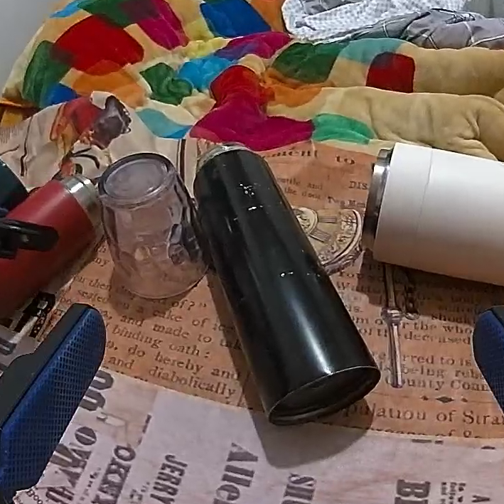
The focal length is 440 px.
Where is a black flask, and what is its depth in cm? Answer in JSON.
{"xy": [285, 287], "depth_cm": 23.0}
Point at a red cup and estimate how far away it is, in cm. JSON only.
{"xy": [12, 279], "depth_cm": 26.9}
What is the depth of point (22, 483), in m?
0.061
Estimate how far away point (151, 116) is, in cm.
63.9
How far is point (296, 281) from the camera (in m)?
0.234
